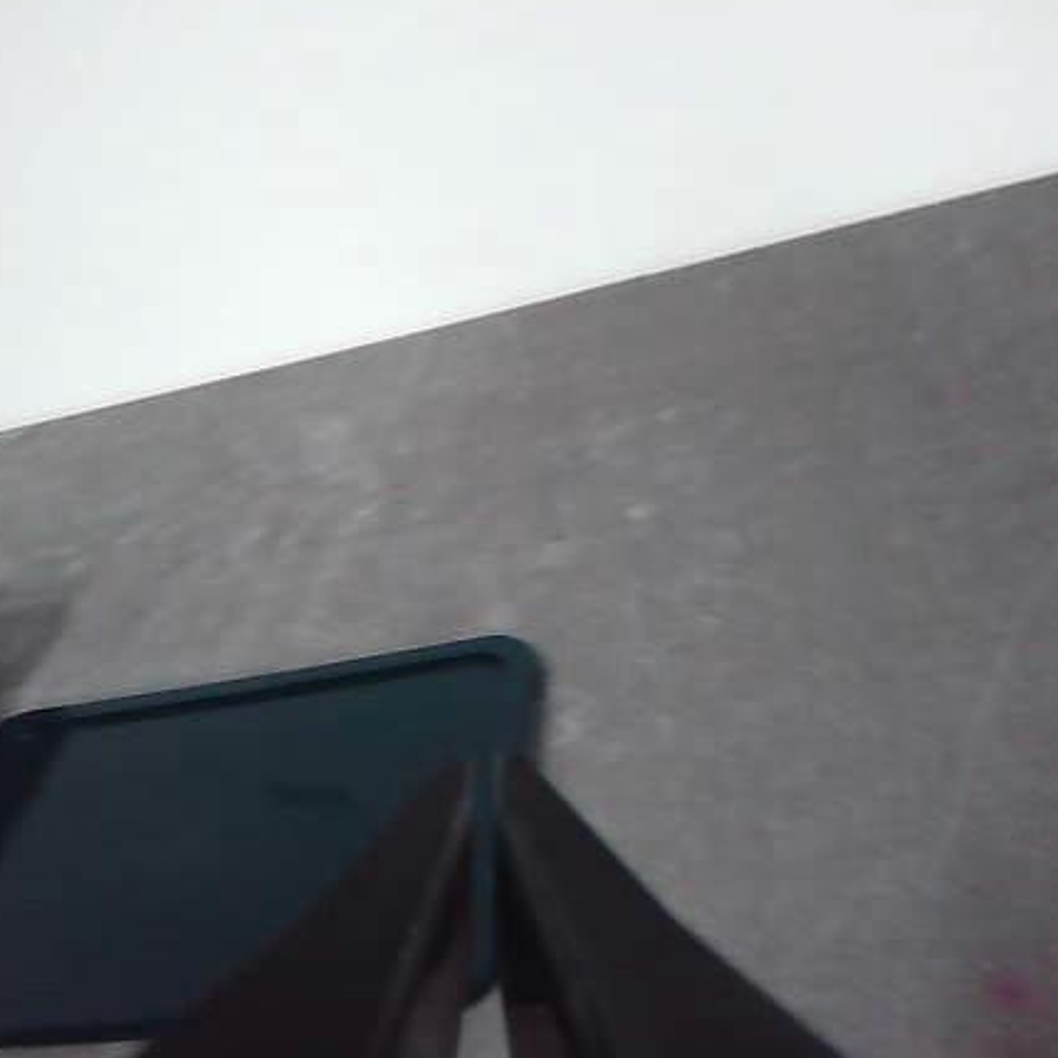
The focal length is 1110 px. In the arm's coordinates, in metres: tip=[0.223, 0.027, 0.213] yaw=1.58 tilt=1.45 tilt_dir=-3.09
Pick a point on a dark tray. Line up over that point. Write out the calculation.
Dark tray: pixel (198, 834)
Spot straight below the gripper: below the picture
Error right in the picture ≈ -0.173 m
Error up in the picture ≈ 0.222 m
Picture right, in the arm's axes = (cos(yaw), sin(yaw)) = (cos(1.58), sin(1.58)) = (-0.009, 1.000)
Picture up, in the arm's axes = (-sin(yaw), cos(yaw)) = (-1.000, -0.009)
Move = error right × picture right + error up × picture up = -0.173 × (-0.009, 1.000) + 0.222 × (-1.000, -0.009) = (-0.220, -0.175) m
Goal = tip + move = (0.223, 0.027) + (-0.220, -0.175) = (0.003, -0.148) m
Length of the move = √((-0.220)² + (-0.175)²) = 0.281 m
Lined up before moving (within 0.02 m)? 0.281 ≥ 0.02, so no
